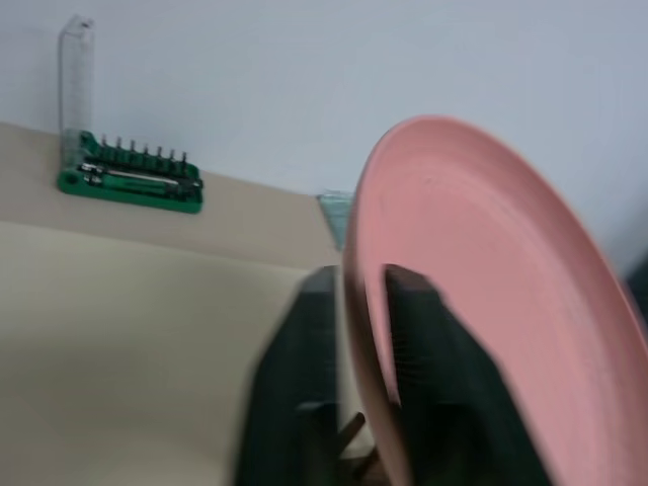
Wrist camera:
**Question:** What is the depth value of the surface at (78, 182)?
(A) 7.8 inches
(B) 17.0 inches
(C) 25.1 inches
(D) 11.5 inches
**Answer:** (B)

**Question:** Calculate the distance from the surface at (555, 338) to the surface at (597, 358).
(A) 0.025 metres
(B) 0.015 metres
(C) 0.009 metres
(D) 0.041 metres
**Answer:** (A)

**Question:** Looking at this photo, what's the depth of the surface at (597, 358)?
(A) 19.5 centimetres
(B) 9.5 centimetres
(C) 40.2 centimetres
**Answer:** (A)

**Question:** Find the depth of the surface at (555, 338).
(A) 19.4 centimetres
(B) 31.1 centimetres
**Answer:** (A)

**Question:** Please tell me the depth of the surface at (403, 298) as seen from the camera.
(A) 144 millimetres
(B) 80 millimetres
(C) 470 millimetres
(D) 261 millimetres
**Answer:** (B)

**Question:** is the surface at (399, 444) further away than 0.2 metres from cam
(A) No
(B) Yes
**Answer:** (A)

